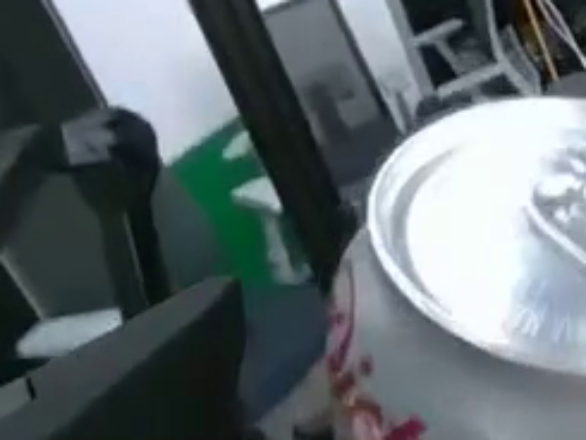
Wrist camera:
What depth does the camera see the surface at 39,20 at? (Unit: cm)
253

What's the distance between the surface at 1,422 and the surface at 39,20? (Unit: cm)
263

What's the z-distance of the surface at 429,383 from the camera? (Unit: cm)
8

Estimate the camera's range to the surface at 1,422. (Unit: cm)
7

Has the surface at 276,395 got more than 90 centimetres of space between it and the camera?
Yes

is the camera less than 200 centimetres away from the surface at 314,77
No

